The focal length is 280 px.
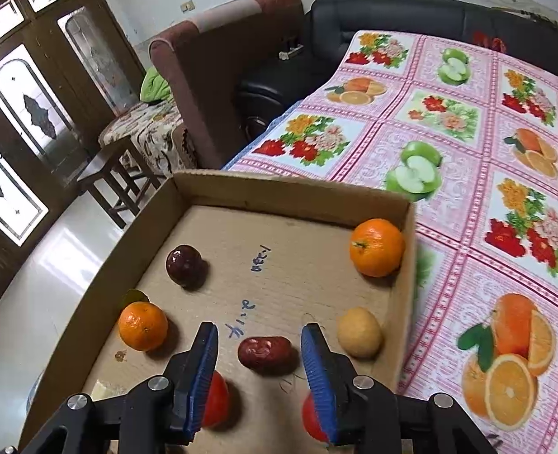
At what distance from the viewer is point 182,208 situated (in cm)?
25.3

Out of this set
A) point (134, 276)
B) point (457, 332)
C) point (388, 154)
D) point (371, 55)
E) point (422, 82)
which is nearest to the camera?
point (457, 332)

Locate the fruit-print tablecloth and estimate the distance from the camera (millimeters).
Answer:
(475,151), 227 millimeters

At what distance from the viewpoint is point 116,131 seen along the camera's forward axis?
1.895 meters

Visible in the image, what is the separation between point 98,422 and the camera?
5.3 cm

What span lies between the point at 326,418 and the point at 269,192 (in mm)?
168

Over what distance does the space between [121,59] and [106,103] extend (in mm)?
546

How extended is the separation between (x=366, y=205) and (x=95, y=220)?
233.1 cm

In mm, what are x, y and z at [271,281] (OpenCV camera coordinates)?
(-5, 37, 186)

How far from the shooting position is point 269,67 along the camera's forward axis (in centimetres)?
123.1

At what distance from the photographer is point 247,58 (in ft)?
3.920

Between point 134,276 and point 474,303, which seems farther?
point 134,276

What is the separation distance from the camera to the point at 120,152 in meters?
1.433

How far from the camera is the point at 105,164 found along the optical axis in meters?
1.332

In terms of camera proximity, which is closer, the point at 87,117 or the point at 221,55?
the point at 221,55

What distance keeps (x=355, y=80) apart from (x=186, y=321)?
378mm

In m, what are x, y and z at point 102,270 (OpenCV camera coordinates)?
(-0.136, 0.031, 0.183)

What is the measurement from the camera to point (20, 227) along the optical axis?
6.149 feet
